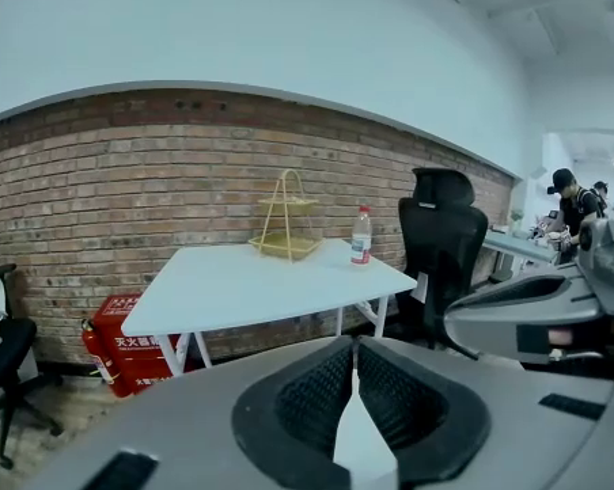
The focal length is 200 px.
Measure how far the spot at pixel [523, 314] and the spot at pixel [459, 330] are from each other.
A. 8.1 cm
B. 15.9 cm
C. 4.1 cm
C
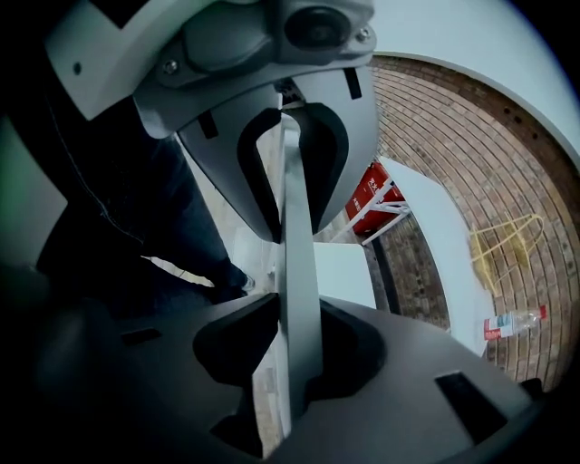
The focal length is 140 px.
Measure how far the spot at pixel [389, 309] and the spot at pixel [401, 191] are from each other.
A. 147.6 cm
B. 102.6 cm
B
